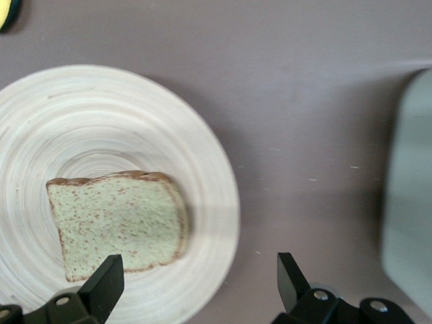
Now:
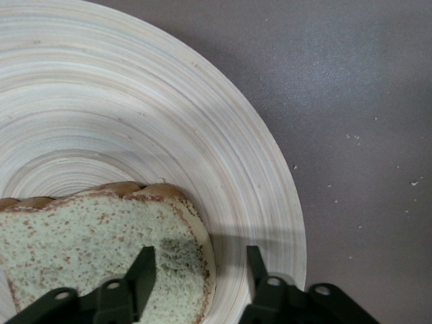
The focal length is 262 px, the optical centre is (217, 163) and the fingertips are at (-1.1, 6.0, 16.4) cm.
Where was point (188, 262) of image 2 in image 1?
[171, 219]
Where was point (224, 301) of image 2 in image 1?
[193, 246]
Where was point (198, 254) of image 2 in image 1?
[177, 214]
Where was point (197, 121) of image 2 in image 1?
[180, 136]
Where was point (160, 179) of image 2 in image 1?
[157, 169]
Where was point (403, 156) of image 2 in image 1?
[306, 163]
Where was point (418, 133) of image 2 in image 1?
[315, 149]
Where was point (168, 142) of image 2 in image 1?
[163, 147]
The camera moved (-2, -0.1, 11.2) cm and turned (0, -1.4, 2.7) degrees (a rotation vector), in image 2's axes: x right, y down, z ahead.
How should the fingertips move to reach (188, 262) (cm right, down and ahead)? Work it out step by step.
In image 1: (171, 219)
Lens distortion: small
With the camera's turn undone = (171, 219) rotated by (0, 1.4, -2.7) degrees = (180, 221)
Parallax in y = 221 − 262 = -41 px
Pixels from centre = 221 − 163 = 58 px
Depth = (focal length × move down − pixels from centre × move ahead) / parallax = (262 × (-0.1) − 58 × 11.2) / (-41) = (-26.2 − 649.6) / (-41) = -675.8 / (-41) = 16.5 cm
Right of the camera = (x − centre x) × depth / focal length = (188 − 217) × 16.5 / 262 = -1.8 cm
Down from the camera = (y − centre y) × depth / focal length = (262 − 163) × 16.5 / 262 = 6.2 cm
From the fingertips = (right, down, depth) − fingertips = (-1.8, 6.2, 16.5) − (-1.1, 6.0, 16.4) = (-0.7, 0.2, 0.1) cm
Between the fingers? yes
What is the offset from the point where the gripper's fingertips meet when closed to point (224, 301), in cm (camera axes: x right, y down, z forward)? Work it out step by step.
In image 1: (193, 246)
Lens distortion: small
With the camera's turn undone = (193, 246) rotated by (0, 1.4, -2.7) degrees = (203, 247)
Parallax in y = 247 − 301 = -54 px
Pixels from centre = 247 − 163 = 84 px
Depth = (focal length × move down − pixels from centre × move ahead) / parallax = (262 × (-0.1) − 84 × 11.2) / (-54) = (-26.2 − 940.8) / (-54) = -967 / (-54) = 17.9 cm
Right of the camera = (x − centre x) × depth / focal length = (224 − 217) × 17.9 / 262 = 0.5 cm
Down from the camera = (y − centre y) × depth / focal length = (301 − 163) × 17.9 / 262 = 9.4 cm
From the fingertips = (right, down, depth) − fingertips = (0.5, 9.4, 17.9) − (-1.1, 6.0, 16.4) = (1.6, 3.4, 1.5) cm
Between the fingers? no
